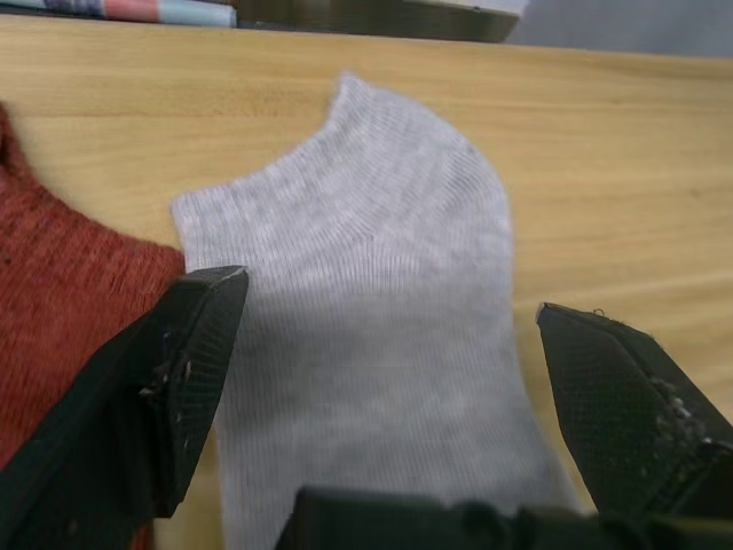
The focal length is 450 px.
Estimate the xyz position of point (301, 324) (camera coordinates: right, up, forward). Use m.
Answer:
(-0.015, -0.011, 0.106)

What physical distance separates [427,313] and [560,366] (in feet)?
0.11

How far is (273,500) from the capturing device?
0.09 m

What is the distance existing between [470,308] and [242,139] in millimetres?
80

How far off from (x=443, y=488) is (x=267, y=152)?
9.8cm

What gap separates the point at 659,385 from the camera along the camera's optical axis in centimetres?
6.8

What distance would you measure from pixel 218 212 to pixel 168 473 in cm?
6.9

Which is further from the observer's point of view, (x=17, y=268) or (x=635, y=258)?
(x=635, y=258)

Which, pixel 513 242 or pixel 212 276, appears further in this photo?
pixel 513 242

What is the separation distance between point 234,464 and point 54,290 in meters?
0.06

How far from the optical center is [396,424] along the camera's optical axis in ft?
0.33

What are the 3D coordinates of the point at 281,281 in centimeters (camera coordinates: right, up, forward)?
(-2.0, -0.1, 11.0)

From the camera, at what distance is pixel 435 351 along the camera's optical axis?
10.9 centimetres

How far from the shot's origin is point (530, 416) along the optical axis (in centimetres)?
10.7

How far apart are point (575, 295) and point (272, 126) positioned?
0.329ft

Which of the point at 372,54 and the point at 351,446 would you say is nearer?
the point at 351,446

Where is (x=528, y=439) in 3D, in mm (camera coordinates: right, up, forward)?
(38, -38, 104)

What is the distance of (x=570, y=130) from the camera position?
0.16 m

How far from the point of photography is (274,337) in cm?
10.4

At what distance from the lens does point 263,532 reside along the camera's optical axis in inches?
3.48

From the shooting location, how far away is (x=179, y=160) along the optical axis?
0.12m
